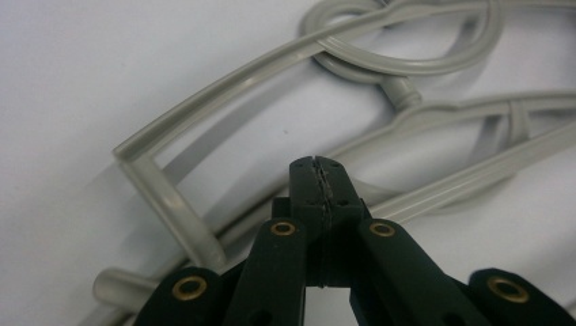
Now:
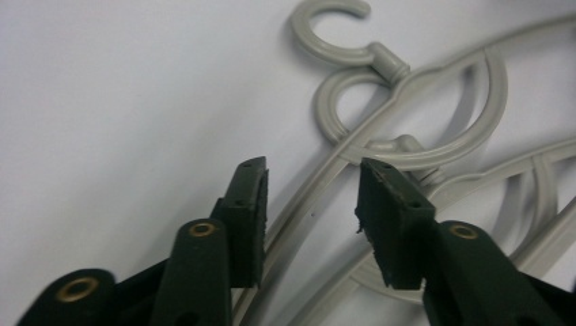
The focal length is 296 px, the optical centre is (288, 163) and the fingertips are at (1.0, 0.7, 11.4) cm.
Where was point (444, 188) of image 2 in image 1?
[420, 111]
